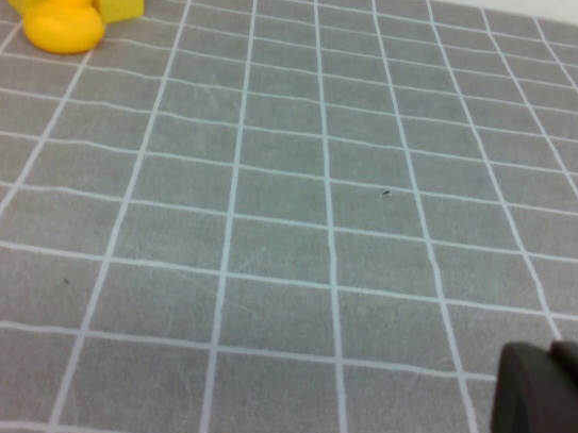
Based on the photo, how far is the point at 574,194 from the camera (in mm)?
378

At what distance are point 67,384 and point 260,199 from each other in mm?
136

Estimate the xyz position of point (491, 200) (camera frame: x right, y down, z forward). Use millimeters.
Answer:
(113, -9, 359)

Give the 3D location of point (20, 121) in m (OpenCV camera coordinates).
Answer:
(-0.142, -0.050, 0.341)

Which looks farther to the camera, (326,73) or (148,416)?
(326,73)

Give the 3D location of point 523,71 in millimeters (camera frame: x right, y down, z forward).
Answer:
(178, -110, 493)

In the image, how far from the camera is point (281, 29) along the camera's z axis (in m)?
0.487

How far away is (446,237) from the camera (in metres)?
0.326

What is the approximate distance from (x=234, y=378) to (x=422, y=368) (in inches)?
3.00

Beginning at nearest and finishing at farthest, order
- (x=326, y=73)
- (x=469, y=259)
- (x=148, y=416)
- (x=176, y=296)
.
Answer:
(x=148, y=416), (x=176, y=296), (x=469, y=259), (x=326, y=73)

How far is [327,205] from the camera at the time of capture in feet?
1.082

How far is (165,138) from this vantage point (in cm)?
35.2

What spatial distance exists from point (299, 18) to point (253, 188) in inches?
8.89

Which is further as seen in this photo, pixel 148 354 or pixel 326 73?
pixel 326 73

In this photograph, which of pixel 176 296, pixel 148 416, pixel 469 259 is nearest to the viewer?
pixel 148 416

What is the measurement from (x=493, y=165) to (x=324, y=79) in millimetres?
128

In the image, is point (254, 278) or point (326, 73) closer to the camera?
point (254, 278)

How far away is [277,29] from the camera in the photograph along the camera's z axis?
486mm

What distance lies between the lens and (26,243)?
27.3 centimetres

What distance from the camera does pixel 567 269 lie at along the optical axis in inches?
12.70

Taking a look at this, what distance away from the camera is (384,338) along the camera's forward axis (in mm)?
267

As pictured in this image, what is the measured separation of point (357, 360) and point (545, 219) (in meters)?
0.159

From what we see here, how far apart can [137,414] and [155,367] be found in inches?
0.79
